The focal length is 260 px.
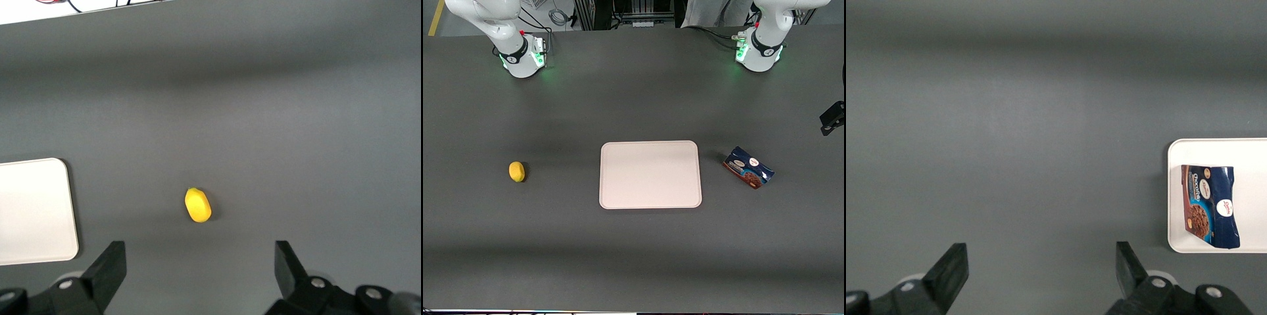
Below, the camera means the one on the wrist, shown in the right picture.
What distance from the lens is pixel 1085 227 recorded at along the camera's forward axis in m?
0.468

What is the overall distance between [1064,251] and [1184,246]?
22.2 cm

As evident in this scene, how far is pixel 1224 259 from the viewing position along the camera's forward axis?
1.565 feet

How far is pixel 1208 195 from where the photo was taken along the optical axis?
1.156 feet

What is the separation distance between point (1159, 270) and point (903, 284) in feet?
1.586

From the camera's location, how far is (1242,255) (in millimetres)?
475

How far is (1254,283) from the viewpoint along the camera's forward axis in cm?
48.5

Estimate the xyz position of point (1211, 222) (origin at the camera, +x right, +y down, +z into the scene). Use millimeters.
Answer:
(209, 84, 345)

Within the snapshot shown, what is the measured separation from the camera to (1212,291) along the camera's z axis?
9.3 centimetres

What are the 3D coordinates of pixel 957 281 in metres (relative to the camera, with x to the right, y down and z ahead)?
(-0.053, 0.064, 0.134)

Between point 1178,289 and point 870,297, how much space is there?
1.907 feet

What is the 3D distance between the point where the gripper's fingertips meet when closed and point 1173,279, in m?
0.434

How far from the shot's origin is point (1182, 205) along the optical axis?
0.463 metres

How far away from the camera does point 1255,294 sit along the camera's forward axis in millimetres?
489

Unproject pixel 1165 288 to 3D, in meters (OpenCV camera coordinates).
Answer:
(0.041, 0.050, 0.098)

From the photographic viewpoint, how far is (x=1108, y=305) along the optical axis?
489mm

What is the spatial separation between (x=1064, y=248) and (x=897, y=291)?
39.6 centimetres

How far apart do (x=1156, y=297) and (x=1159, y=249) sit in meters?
0.432

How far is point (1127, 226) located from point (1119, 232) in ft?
0.060
